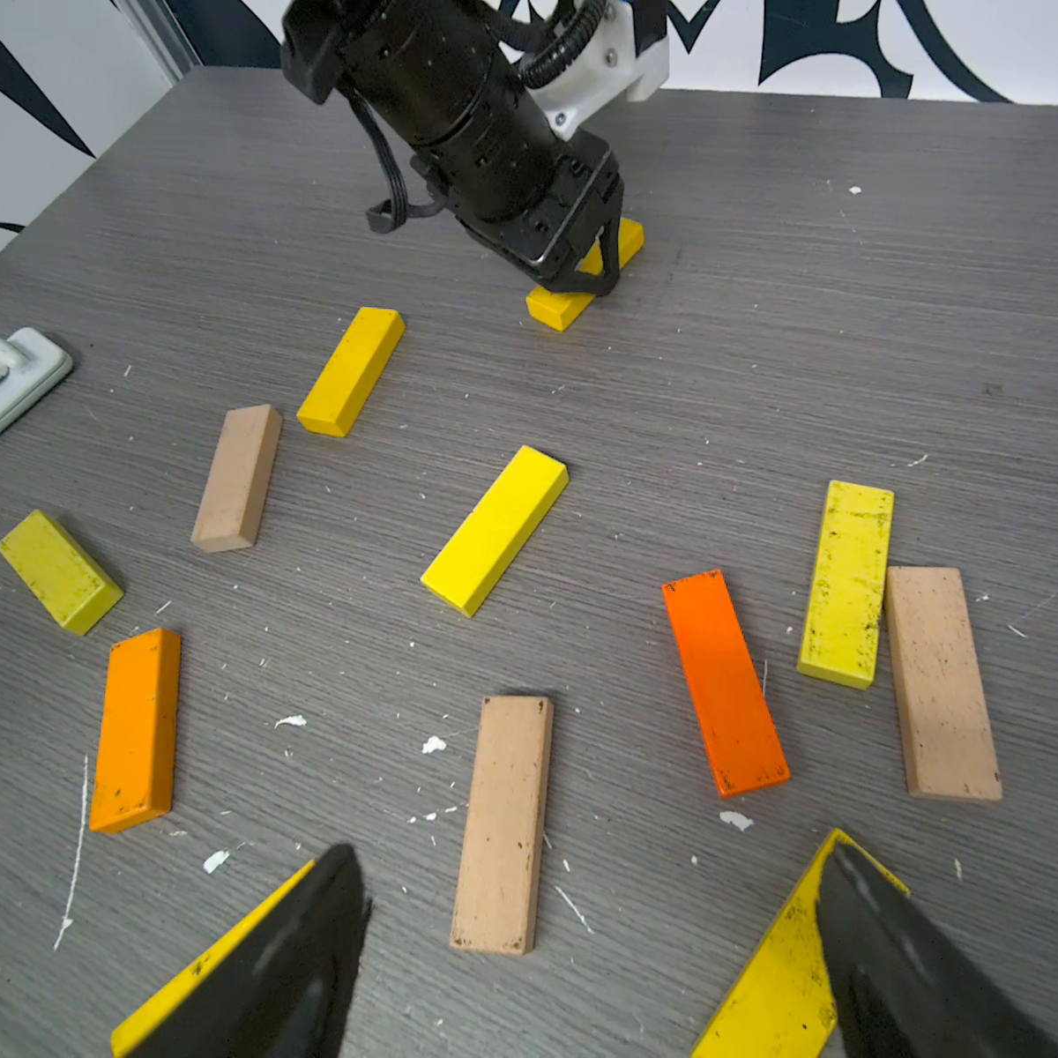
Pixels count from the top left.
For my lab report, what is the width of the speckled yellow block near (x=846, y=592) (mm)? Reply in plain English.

To grasp the speckled yellow block near (x=846, y=592), the gripper must open about 30 millimetres.

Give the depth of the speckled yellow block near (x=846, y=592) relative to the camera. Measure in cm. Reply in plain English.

The speckled yellow block near (x=846, y=592) has a depth from the camera of 25.9 centimetres.

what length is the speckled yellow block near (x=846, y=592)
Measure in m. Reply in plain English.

The span of the speckled yellow block near (x=846, y=592) along its longest direction is 0.089 metres.

